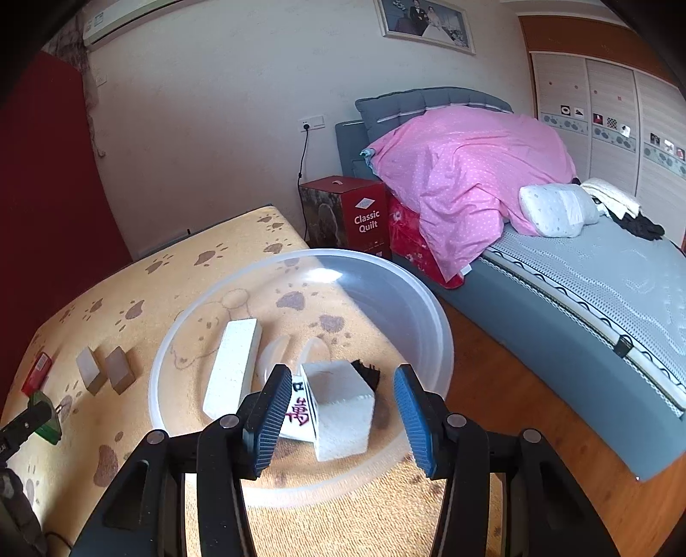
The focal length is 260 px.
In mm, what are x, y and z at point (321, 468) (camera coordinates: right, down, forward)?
(-14, 99, 134)

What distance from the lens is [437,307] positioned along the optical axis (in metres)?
0.181

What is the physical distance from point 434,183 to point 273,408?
44.76 inches

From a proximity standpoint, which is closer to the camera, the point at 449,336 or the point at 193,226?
the point at 449,336

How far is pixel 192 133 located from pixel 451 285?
1.678 meters

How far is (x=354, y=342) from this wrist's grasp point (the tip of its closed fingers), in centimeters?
8.2

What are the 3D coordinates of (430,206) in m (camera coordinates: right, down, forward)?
(0.376, -0.419, 1.061)

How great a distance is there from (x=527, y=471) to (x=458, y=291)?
46.51 inches

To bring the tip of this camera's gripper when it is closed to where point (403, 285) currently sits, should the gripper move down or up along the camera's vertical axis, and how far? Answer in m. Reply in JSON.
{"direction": "up", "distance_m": 0.050}

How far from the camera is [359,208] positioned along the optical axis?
1297mm

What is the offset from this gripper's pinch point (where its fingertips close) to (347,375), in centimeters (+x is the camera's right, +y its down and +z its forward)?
(0.1, 0.2, 0.4)

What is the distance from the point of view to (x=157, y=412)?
0.134 meters

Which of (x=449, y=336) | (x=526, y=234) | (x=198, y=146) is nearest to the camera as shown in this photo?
(x=449, y=336)

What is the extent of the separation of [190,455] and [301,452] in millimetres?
96

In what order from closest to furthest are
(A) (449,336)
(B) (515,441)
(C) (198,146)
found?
(B) (515,441), (A) (449,336), (C) (198,146)

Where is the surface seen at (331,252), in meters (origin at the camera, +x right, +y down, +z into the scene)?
(-0.013, -0.049, 0.259)

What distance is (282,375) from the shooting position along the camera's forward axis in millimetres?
105

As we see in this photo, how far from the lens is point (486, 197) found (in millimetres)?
840

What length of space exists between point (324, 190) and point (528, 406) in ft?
4.505

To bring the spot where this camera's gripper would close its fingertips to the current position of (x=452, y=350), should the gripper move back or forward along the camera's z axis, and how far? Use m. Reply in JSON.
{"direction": "forward", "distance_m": 0.022}

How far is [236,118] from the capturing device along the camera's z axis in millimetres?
1218

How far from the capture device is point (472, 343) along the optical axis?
1.036m

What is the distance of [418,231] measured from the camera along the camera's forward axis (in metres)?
1.237

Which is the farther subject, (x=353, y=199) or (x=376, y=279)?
(x=353, y=199)

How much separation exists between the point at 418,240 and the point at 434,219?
189 mm

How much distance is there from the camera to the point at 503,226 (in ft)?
2.912

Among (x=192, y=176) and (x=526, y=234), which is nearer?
(x=526, y=234)
